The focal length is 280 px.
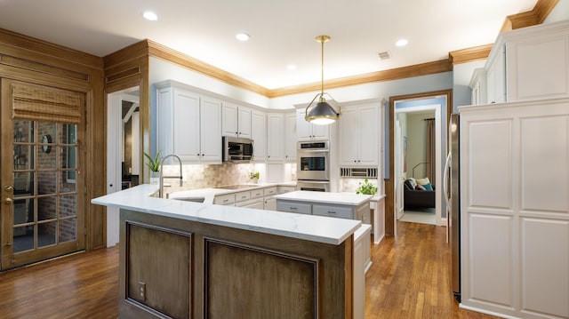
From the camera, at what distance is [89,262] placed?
360 centimetres

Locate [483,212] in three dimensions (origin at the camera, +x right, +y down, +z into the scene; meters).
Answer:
(1.73, 0.47, 2.41)

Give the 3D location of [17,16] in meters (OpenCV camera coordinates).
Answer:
(-2.89, -1.55, 2.98)

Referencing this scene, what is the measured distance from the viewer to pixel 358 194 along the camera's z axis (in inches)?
169

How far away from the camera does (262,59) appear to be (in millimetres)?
4453

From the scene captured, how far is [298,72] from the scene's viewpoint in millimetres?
5113

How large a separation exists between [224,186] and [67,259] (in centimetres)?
244

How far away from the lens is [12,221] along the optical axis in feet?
11.2

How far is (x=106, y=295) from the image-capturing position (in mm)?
2711

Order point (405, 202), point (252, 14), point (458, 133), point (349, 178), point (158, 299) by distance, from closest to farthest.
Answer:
1. point (158, 299)
2. point (458, 133)
3. point (252, 14)
4. point (349, 178)
5. point (405, 202)

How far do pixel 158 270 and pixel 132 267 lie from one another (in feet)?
1.08

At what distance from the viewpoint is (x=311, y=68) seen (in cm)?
492

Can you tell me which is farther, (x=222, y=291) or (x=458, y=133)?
(x=458, y=133)

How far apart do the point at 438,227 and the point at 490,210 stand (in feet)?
11.5

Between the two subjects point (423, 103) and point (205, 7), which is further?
point (423, 103)

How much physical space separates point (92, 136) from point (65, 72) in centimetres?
92

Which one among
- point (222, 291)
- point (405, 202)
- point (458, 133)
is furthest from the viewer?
point (405, 202)

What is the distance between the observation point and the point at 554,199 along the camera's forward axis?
2.16m

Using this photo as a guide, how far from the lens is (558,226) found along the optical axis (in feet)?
7.02

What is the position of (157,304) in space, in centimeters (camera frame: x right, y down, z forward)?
(-91, 104, 198)

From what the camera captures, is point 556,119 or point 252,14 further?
point 252,14

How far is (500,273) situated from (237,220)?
7.63 feet

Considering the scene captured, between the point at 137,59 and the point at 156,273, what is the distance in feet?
10.2
